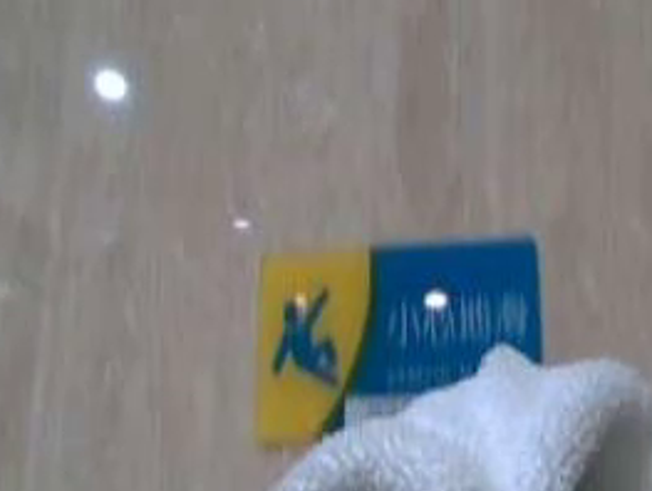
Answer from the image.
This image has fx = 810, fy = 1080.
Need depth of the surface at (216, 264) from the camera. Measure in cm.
I'd say 32 cm.

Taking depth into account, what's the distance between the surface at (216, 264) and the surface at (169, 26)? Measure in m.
They're about 0.08 m apart.

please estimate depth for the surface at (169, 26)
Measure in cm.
Roughly 35 cm.

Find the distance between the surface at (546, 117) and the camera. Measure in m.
Approximately 0.30 m.

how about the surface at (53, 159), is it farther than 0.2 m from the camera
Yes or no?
yes

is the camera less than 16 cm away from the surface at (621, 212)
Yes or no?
no

